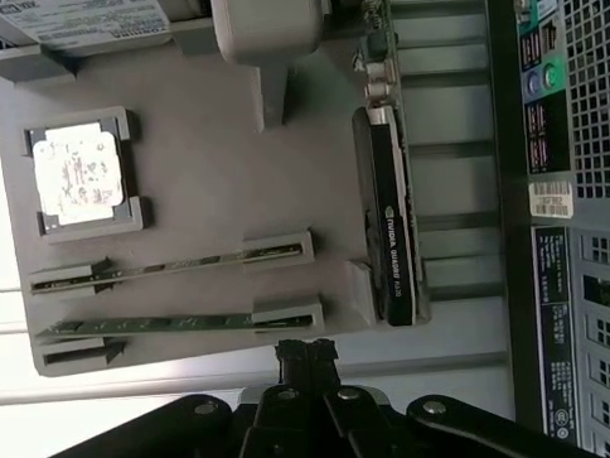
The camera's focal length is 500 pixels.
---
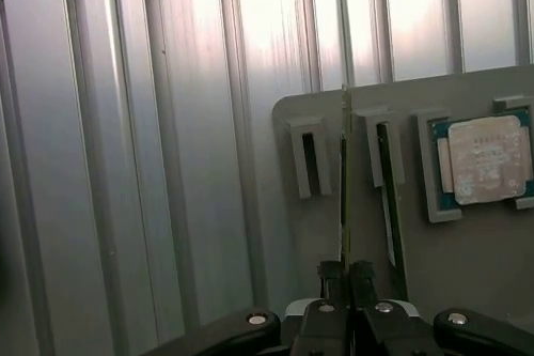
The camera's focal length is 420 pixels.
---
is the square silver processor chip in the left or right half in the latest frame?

right

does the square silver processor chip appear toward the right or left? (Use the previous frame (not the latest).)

left

